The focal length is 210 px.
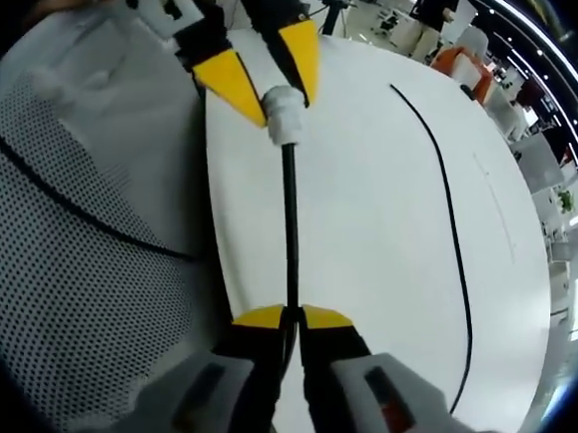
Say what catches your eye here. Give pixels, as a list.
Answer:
- black cable [288,212]

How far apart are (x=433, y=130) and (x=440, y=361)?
0.414 meters

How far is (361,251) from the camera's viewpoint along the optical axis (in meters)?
0.206

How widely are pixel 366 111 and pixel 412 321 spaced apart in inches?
12.34

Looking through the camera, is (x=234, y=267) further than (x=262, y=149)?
No

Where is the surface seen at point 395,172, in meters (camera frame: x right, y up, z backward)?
(0.146, 0.061, -0.257)

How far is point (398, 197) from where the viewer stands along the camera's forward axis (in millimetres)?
242

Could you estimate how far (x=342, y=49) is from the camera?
0.397 meters

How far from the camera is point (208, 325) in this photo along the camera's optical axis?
161 mm

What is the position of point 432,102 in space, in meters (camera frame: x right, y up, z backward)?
(0.369, 0.296, -0.390)

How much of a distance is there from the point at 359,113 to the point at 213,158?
231 millimetres

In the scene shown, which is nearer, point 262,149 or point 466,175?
point 262,149

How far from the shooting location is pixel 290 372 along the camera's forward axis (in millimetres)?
151

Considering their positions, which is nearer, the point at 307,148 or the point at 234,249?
the point at 234,249

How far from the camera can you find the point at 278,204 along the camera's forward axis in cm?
20.9

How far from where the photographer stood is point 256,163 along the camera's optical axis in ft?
0.728

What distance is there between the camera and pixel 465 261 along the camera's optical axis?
0.748 ft
